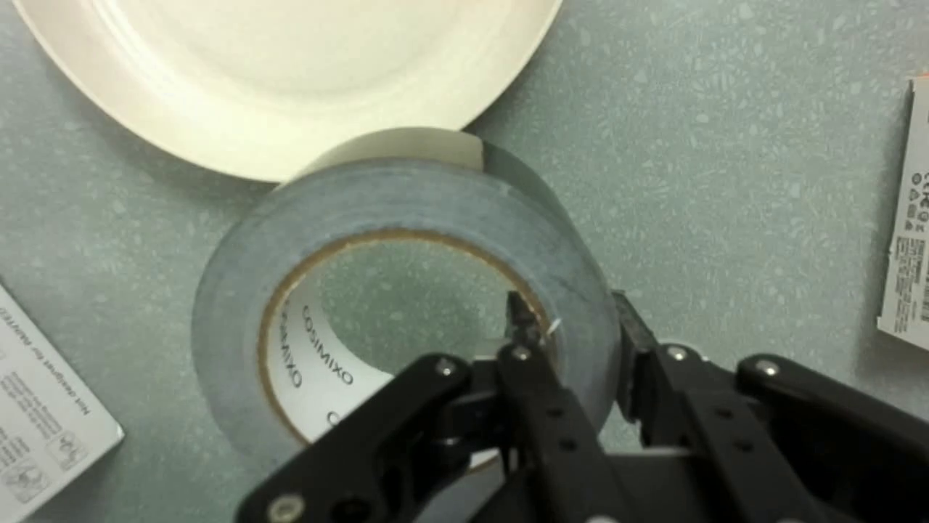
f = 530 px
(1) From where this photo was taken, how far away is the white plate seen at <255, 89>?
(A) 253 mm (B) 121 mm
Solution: (A) 253 mm
